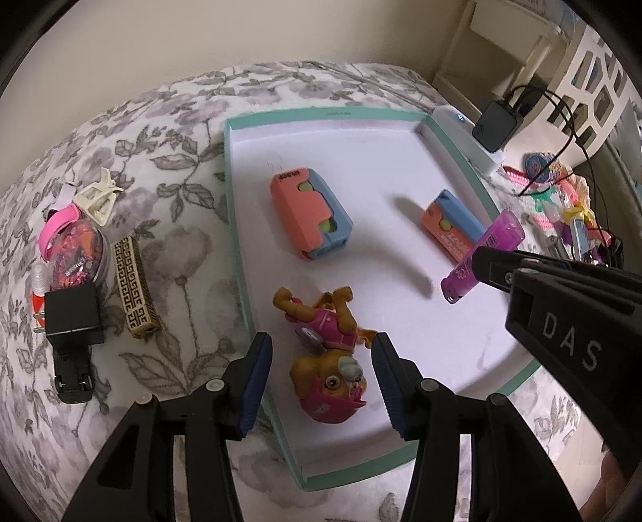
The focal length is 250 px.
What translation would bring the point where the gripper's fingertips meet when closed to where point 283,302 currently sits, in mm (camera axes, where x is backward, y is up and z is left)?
(-8, 20, 20)

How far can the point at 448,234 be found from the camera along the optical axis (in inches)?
6.72

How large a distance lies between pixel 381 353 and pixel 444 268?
0.118 meters

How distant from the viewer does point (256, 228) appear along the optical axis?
176 mm

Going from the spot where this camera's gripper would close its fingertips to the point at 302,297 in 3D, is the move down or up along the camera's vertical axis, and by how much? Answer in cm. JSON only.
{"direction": "up", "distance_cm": 2.1}

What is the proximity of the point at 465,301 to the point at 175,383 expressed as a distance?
0.734ft

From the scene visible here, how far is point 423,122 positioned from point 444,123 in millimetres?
47

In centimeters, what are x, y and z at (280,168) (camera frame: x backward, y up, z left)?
(-19.9, 9.4, 3.5)

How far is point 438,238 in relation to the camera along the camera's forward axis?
18.2 centimetres

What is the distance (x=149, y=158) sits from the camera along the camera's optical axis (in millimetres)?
195

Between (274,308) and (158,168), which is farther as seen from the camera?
(158,168)

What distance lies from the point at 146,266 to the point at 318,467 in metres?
0.190

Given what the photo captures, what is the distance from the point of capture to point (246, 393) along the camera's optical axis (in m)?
0.072

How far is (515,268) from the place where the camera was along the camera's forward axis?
8.1 cm

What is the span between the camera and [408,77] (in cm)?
32.7

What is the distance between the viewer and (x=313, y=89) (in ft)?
0.857

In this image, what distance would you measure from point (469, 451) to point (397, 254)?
17.4cm

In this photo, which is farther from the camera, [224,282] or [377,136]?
[377,136]

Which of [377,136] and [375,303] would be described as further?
[377,136]

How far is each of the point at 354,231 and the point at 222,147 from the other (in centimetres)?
15.5

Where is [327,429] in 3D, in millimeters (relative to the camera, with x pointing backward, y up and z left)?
(-133, -96, -4)

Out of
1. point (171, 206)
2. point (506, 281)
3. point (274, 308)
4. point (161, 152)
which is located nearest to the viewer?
point (506, 281)

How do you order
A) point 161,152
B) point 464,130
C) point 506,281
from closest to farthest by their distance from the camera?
point 506,281, point 161,152, point 464,130

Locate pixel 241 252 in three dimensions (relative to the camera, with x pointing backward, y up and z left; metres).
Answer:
(-0.167, 0.017, 0.056)

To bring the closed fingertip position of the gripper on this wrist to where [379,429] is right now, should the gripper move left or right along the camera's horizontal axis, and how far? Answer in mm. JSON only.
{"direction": "right", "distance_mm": 39}

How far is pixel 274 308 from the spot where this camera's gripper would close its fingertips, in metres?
0.042

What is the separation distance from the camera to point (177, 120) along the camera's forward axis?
8.62 inches
